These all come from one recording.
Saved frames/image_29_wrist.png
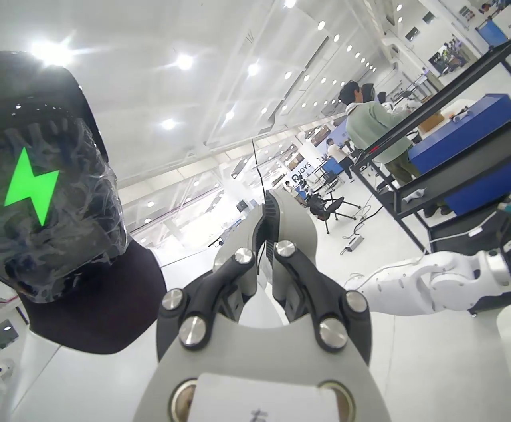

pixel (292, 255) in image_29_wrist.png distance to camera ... 84 millimeters
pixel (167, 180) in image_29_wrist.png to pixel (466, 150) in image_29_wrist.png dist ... 4658 millimeters
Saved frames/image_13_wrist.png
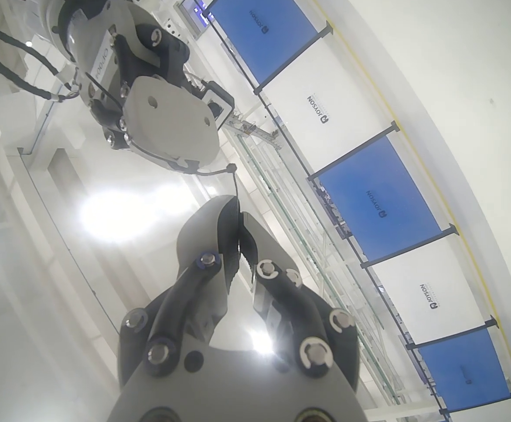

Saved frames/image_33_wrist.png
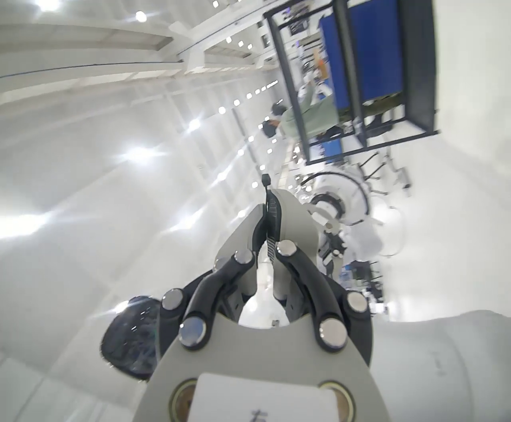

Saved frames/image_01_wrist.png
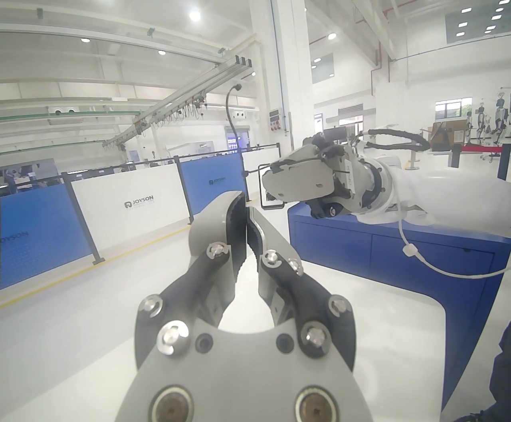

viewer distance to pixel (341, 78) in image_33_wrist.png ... 1415 millimeters
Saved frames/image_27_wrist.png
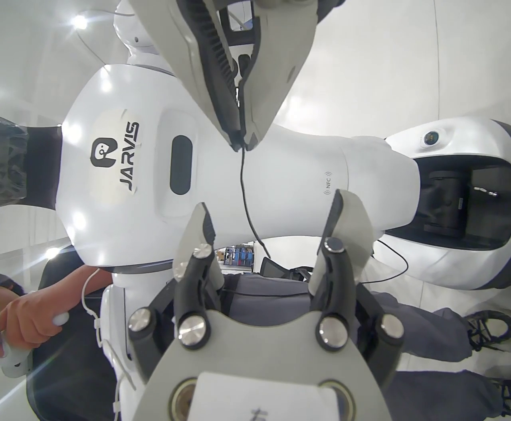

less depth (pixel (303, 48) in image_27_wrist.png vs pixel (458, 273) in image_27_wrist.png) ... pixel (303, 48) in image_27_wrist.png
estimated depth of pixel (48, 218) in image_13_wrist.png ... 4146 millimeters
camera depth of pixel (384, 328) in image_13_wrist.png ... 4672 millimeters
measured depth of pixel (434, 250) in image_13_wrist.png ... 2694 millimeters
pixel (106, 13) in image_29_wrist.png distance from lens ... 1992 millimeters
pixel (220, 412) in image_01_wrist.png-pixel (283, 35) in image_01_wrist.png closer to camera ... pixel (220, 412) in image_01_wrist.png
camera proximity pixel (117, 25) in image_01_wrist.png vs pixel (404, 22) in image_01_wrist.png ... pixel (117, 25) in image_01_wrist.png
